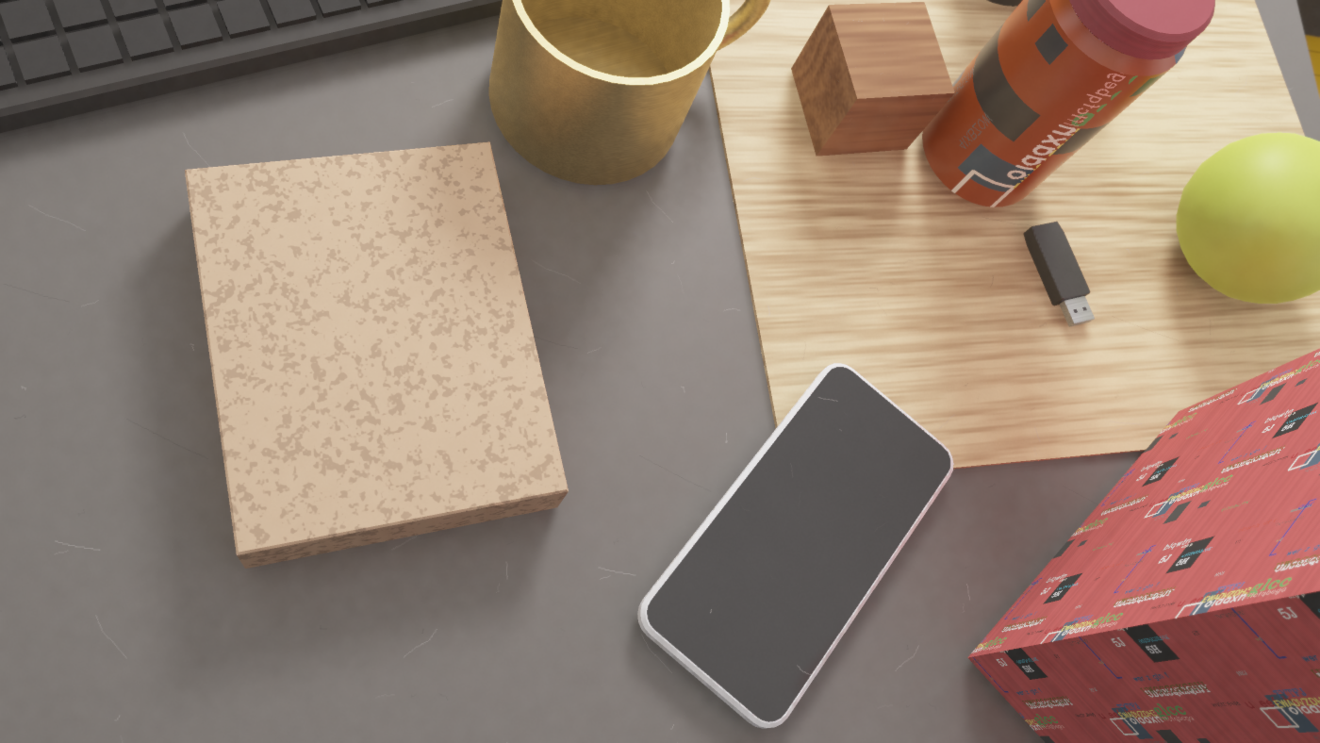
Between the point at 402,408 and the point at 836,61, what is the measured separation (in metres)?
0.24

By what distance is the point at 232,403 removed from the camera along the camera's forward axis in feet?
1.25

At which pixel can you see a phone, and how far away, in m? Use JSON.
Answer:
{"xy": [797, 546], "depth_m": 0.431}

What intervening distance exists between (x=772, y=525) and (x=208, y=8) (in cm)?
30.5

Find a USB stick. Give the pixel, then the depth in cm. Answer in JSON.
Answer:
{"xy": [1060, 272], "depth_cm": 50.7}

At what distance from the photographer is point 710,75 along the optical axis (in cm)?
51.0

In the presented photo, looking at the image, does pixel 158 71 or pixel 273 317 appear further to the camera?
pixel 158 71

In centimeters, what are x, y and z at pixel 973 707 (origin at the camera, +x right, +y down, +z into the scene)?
(12.5, 13.4, 43.8)

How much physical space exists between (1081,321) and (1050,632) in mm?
168

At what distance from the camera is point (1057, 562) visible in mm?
455

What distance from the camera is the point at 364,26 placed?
1.499ft

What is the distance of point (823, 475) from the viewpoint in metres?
0.44

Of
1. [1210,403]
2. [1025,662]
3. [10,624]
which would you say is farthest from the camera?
[1210,403]

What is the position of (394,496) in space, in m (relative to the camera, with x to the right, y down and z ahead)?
(-0.093, 0.044, 0.383)

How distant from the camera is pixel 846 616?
0.43 metres

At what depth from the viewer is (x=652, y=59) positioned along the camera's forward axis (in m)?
0.50

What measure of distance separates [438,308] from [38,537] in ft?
0.52

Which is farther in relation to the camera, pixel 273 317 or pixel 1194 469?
pixel 1194 469

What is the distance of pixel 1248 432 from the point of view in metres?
0.41
